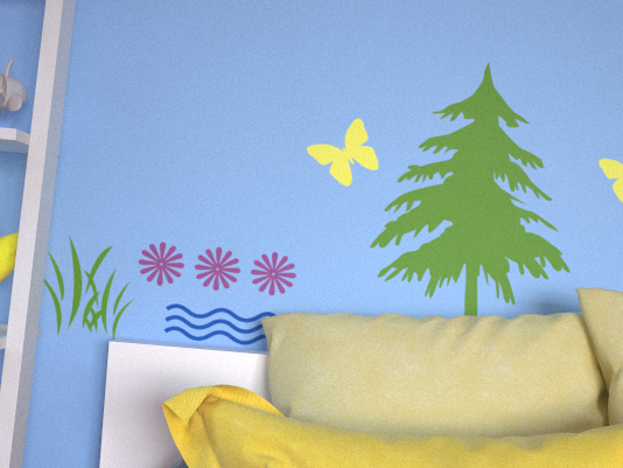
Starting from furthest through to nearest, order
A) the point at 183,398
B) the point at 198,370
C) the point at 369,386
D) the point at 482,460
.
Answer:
1. the point at 198,370
2. the point at 369,386
3. the point at 183,398
4. the point at 482,460

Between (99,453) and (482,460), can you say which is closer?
(482,460)

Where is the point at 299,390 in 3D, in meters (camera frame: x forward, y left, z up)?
(1.55, 0.02, -0.24)

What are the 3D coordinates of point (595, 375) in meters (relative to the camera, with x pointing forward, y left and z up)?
(1.54, -0.43, -0.21)

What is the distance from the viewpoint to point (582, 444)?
1206 mm

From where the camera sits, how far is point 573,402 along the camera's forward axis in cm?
148

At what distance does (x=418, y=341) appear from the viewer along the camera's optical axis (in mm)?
1538

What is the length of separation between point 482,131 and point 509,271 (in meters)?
0.25

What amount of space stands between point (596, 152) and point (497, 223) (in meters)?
0.21

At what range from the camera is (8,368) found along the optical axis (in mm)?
1548

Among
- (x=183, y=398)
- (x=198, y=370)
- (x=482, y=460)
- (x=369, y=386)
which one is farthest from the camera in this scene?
(x=198, y=370)

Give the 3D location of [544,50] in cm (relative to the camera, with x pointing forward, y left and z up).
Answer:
(180, -40, 32)

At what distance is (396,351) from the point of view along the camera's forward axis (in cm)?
153

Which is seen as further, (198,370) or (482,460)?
(198,370)

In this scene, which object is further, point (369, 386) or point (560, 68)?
point (560, 68)

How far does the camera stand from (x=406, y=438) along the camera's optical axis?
1.24 metres

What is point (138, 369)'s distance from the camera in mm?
1711

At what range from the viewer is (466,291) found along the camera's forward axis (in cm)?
179

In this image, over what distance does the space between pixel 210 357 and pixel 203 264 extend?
18cm

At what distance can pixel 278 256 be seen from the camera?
70.7 inches

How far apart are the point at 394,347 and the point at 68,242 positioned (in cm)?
62

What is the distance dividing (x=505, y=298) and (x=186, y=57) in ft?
2.26

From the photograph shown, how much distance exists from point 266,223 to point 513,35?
54cm
